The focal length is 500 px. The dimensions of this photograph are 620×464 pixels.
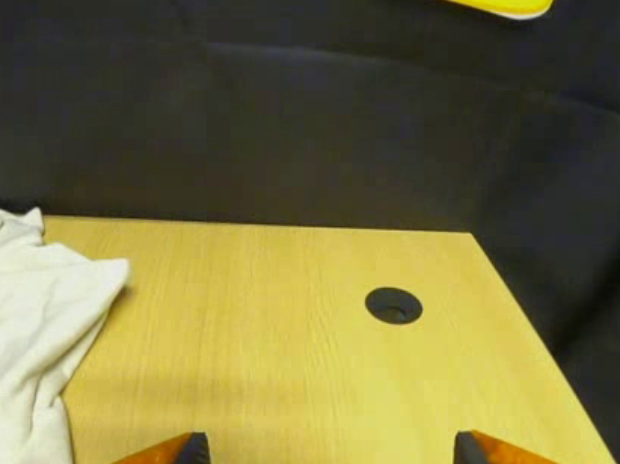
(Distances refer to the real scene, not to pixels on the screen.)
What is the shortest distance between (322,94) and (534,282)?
15.68 inches

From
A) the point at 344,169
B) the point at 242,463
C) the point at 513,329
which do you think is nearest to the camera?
the point at 242,463

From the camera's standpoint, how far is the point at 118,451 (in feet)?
0.90

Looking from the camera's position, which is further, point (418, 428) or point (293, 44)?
point (293, 44)

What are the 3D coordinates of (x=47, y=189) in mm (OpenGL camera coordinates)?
(-287, 53, -470)

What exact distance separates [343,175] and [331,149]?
1.57 inches

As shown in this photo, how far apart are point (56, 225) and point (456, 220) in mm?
472

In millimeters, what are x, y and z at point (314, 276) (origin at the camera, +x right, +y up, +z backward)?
(4, -50, -473)

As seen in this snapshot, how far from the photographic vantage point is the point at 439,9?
364 mm

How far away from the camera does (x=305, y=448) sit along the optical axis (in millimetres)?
300

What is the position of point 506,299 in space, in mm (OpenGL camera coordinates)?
(205, -80, -472)

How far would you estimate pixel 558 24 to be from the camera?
378 mm

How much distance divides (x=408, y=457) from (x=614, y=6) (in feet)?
1.63

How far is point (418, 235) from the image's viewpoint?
0.56 meters

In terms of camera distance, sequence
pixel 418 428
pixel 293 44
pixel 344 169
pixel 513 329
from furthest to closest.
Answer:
1. pixel 344 169
2. pixel 513 329
3. pixel 293 44
4. pixel 418 428

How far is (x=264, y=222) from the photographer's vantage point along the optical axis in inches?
21.13

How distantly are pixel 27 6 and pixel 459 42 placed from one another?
0.38 meters

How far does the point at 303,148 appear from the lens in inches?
18.19

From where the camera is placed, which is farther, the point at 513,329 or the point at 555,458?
the point at 513,329

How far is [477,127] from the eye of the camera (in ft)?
1.52

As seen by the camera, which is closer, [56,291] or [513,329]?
[56,291]

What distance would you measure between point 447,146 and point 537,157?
0.12 meters

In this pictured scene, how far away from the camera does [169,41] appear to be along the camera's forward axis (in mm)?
359
